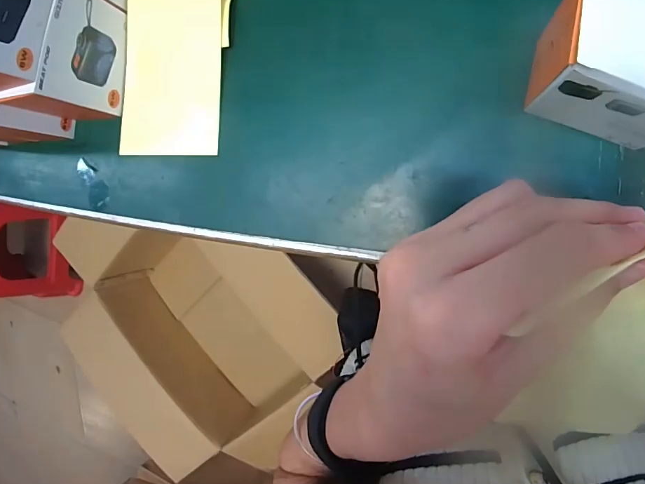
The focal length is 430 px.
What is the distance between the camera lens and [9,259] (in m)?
1.342

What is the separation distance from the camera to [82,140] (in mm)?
371

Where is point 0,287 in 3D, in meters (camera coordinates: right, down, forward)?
(-0.980, 0.154, 1.033)

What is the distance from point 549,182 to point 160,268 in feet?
3.712

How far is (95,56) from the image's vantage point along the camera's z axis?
303mm

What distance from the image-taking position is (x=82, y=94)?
0.300 meters

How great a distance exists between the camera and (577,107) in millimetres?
260

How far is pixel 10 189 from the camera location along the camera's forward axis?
1.336ft

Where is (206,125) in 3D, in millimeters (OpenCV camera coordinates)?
(-95, -93, 332)

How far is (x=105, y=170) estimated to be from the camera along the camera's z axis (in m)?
0.367

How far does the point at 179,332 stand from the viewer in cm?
120.1

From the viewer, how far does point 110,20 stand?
310mm

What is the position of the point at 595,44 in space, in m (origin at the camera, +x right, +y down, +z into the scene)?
(0.132, -0.096, 0.164)
